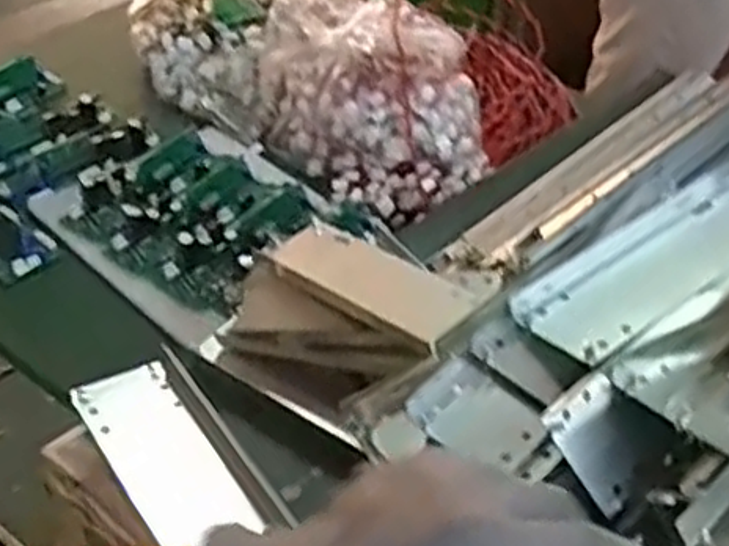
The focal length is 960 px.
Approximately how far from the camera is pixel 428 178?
910mm

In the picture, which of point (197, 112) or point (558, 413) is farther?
point (197, 112)

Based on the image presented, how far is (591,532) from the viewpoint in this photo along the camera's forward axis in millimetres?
308

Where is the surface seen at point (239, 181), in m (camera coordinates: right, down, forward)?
(-0.119, -0.088, 0.921)

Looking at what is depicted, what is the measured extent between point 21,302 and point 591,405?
540 mm

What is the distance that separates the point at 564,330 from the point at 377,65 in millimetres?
471

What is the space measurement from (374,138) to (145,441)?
0.447m

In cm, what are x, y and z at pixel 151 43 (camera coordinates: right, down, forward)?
(-24.0, -25.9, 109.2)

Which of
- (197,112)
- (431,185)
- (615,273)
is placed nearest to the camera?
(615,273)

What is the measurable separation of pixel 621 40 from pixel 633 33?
21mm

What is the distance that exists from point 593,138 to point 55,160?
511 mm

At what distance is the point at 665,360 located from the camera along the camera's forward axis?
0.514 meters

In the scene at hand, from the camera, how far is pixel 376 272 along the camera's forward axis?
66.5 centimetres

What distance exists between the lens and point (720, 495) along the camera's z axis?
0.464m

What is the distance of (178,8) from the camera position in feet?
3.624

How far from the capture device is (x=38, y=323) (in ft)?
2.722

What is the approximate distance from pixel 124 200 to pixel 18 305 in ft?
0.444

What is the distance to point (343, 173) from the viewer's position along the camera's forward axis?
946mm

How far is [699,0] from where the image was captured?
4.630ft

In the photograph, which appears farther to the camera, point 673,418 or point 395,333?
point 395,333

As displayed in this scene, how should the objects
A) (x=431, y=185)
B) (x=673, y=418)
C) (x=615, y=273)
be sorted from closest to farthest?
1. (x=673, y=418)
2. (x=615, y=273)
3. (x=431, y=185)

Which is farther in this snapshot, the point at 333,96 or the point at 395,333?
the point at 333,96

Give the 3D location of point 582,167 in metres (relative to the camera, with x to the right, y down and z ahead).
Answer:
(0.191, -0.093, 0.848)
